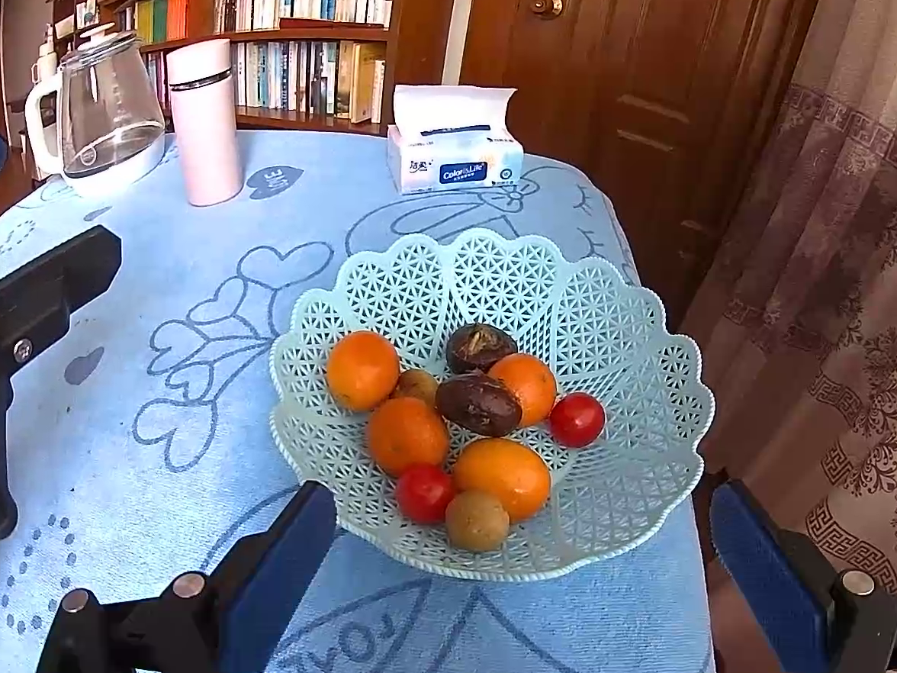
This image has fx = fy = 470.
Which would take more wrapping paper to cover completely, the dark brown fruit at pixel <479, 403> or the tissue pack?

the tissue pack

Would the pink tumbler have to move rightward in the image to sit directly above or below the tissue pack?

yes

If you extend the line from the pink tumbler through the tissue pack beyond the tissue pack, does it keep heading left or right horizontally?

right

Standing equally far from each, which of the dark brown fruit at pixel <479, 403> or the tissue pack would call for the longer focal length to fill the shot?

the dark brown fruit

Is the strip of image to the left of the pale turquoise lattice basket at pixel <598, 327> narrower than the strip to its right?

no

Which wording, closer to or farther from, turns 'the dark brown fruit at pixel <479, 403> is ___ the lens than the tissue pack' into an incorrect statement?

farther from

